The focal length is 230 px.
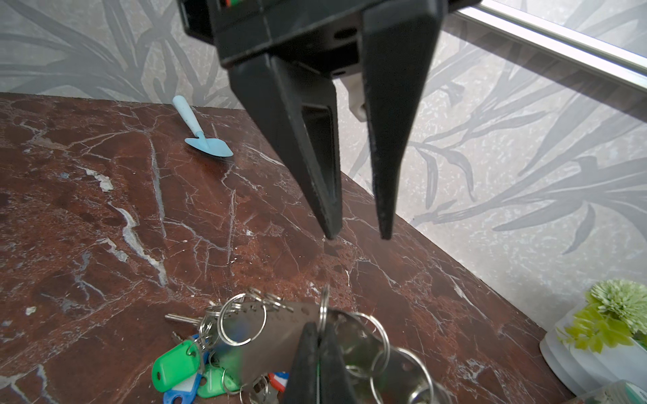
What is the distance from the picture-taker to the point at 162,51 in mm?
503

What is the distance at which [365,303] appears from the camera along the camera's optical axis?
0.313 metres

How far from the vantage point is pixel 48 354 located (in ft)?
0.523

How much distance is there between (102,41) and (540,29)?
773mm

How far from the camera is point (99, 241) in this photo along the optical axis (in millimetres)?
230

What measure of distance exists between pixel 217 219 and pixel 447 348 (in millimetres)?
358

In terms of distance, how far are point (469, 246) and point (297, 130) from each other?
590mm

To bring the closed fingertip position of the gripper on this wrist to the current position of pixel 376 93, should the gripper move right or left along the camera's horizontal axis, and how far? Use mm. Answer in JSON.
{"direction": "right", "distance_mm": 19}

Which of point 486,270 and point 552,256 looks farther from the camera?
point 486,270

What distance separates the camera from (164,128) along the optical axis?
42.4 cm

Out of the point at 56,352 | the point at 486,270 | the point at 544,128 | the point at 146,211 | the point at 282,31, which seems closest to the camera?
the point at 282,31

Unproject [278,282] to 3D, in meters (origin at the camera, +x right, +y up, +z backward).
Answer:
(-0.045, -0.091, -0.280)

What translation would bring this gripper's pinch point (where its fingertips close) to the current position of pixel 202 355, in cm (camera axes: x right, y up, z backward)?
(-8.2, -5.5, -7.5)

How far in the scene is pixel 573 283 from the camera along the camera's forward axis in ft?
1.464

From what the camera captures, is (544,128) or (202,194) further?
(544,128)

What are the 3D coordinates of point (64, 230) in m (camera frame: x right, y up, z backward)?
(-0.247, -0.024, -0.224)

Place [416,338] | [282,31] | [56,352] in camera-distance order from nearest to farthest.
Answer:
[282,31] < [56,352] < [416,338]

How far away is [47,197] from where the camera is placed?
0.791ft

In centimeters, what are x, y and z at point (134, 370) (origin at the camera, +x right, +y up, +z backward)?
(-13.6, -11.8, -17.2)

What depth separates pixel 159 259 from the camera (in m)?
0.241

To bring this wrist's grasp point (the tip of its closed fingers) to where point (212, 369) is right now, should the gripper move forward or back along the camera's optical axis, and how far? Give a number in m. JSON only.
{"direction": "forward", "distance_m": 0.086}

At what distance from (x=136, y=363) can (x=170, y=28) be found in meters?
0.593

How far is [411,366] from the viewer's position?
8.4cm

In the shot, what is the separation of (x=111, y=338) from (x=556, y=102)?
2.258 feet

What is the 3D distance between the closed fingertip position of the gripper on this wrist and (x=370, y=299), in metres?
0.252

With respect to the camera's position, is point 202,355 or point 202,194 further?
point 202,194

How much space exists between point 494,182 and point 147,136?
0.674 meters
